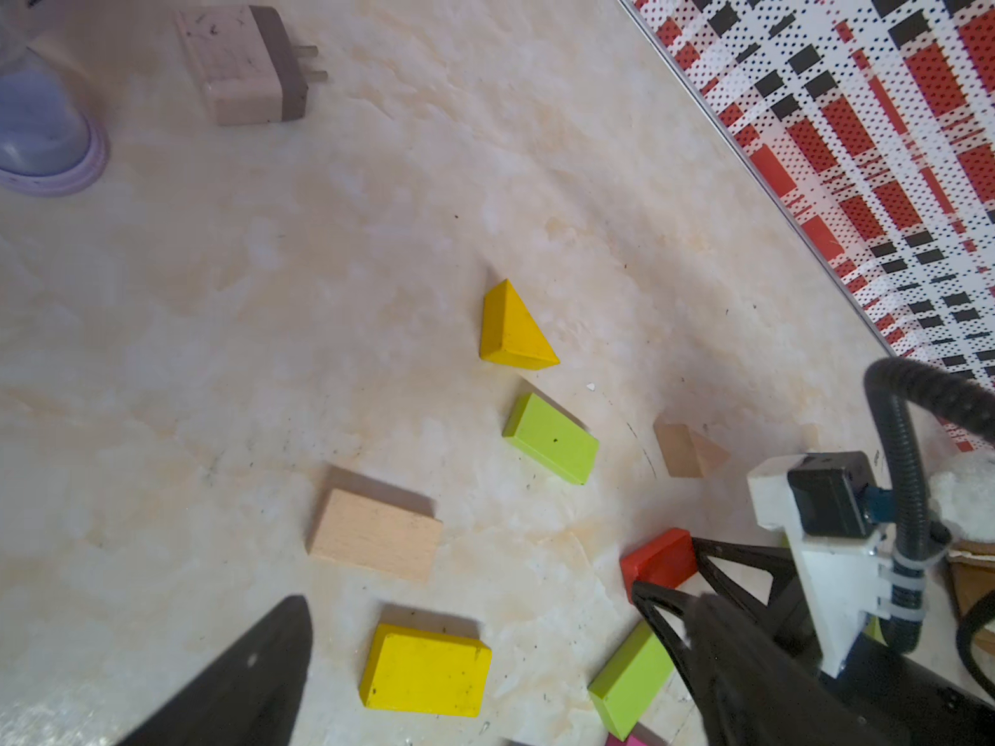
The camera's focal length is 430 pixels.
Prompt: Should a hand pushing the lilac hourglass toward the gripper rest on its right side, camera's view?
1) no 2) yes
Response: 1) no

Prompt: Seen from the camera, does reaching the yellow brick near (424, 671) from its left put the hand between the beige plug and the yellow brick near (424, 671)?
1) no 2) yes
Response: 2) yes

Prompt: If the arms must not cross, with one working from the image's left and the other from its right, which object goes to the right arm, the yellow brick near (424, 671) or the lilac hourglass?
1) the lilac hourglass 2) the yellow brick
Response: 2) the yellow brick

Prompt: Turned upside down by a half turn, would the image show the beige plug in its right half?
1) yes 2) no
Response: 1) yes

